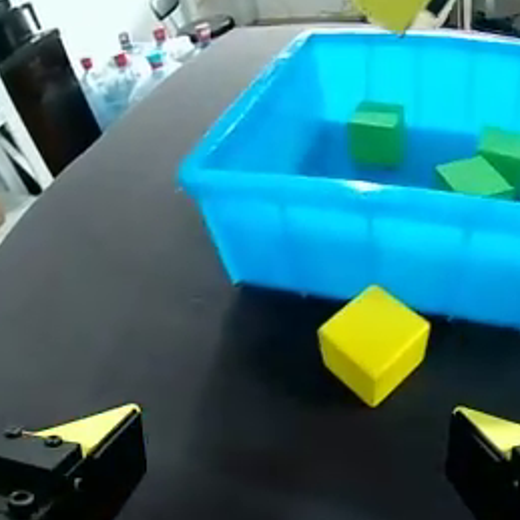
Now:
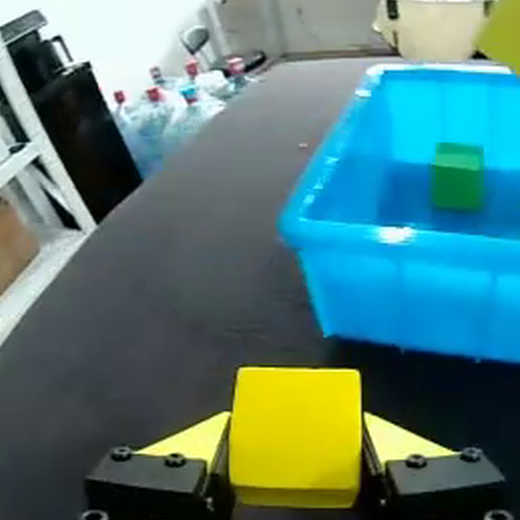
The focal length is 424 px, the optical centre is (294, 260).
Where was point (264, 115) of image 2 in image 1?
[209, 78]
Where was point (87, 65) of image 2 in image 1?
[55, 31]
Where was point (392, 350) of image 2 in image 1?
[294, 296]
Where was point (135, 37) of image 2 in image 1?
[107, 5]
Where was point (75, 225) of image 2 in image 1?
[39, 192]
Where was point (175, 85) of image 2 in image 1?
[142, 50]
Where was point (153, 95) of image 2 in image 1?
[120, 61]
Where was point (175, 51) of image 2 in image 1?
[145, 17]
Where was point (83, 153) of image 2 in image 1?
[48, 120]
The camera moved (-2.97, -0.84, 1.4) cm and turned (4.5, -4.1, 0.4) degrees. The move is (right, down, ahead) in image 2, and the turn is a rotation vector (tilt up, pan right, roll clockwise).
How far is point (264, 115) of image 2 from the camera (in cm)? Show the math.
In image 1: (209, 78)
Lens distortion: too large to triangulate
Depth by eye ≈ 41.2 cm
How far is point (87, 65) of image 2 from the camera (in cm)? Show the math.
In image 1: (55, 31)
Lens distortion: too large to triangulate
Depth by eye ≈ 132.3 cm
